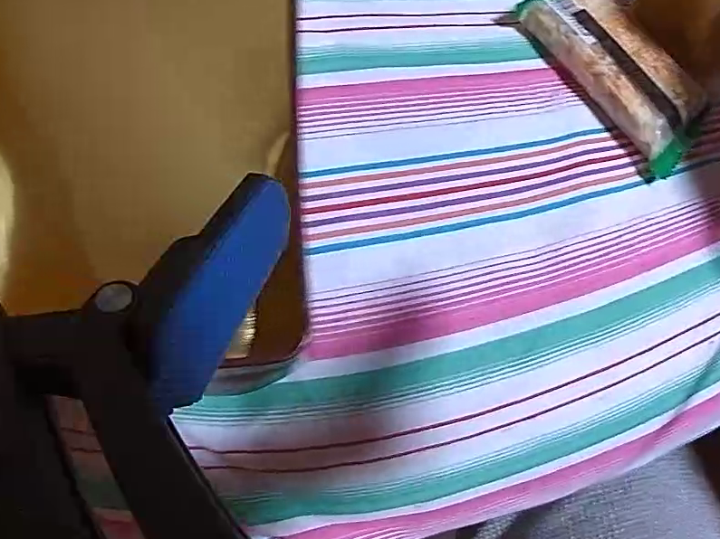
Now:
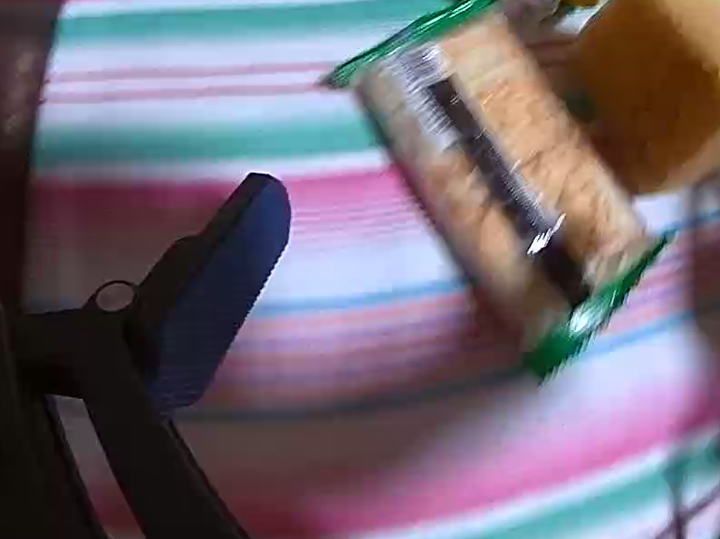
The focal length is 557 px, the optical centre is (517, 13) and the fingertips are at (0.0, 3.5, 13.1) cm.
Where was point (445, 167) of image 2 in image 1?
[591, 55]
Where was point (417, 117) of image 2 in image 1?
[570, 29]
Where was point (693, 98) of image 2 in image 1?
out of view
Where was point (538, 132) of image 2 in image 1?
[635, 39]
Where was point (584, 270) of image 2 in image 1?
[677, 109]
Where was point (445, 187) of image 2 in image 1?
[592, 67]
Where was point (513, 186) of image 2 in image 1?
[631, 62]
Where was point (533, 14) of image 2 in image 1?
out of view
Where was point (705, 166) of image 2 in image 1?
out of view
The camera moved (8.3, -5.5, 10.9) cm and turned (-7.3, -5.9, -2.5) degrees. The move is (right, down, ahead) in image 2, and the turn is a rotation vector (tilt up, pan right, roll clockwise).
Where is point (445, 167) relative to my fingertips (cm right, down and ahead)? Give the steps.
Match in image 1: (591, 55)
Lens distortion: small
Without the rotation = (591, 55) rotated by (7.3, 5.9, 2.5) degrees = (650, -11)
Disparity in x = 650 − 445 = 205 px
Pixels from centre = 650 − 517 = 133 px
Depth = (focal length × move right − pixels from centre × move ahead) / disparity = (557 × 8.3 − 133 × 10.9) / 205 = (4623.1 − 1449.7) / 205 = 3173.4 / 205 = 15.5 cm
Right of the camera = (x − centre x) × depth / focal length = (445 − 517) × 15.5 / 557 = -2.0 cm
Down from the camera = (y − centre y) × depth / focal length = (167 − 13) × 15.5 / 557 = 4.3 cm
Offset = (right, down, depth) − fingertips = (-2.0, 4.3, 15.5) − (0.0, 3.5, 13.1) = (-2.0, 0.8, 2.4) cm
Between the fingers? no
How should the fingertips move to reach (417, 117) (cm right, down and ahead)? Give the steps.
Match in image 1: (570, 29)
Lens distortion: small
Without the rotation = (570, 29) rotated by (7.3, 5.9, 2.5) degrees = (630, -39)
Disparity in x = 630 − 417 = 213 px
Pixels from centre = 630 − 517 = 113 px
Depth = (focal length × move right − pixels from centre × move ahead) / disparity = (557 × 8.3 − 113 × 10.9) / 213 = (4623.1 − 1231.7) / 213 = 3391.4 / 213 = 15.9 cm
Right of the camera = (x − centre x) × depth / focal length = (417 − 517) × 15.9 / 557 = -2.9 cm
Down from the camera = (y − centre y) × depth / focal length = (117 − 13) × 15.9 / 557 = 3.0 cm
Offset = (right, down, depth) − fingertips = (-2.9, 3.0, 15.9) − (0.0, 3.5, 13.1) = (-2.9, -0.5, 2.8) cm
Between the fingers? no
